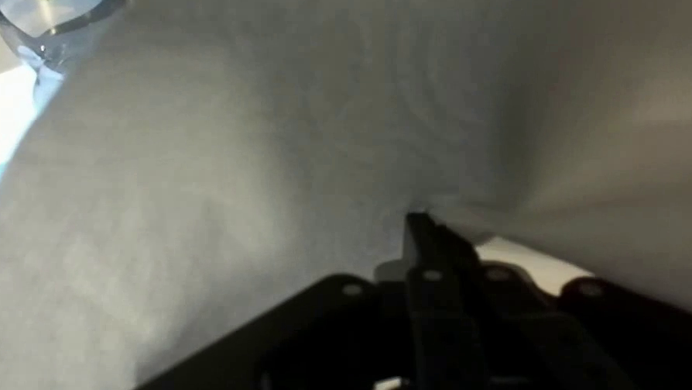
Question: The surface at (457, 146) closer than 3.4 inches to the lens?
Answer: No.

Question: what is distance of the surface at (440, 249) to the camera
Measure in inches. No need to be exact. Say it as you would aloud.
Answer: Six inches.

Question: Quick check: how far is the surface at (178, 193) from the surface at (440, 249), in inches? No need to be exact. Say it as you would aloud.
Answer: Three inches.

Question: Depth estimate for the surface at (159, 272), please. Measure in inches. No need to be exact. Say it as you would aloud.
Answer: Seven inches.

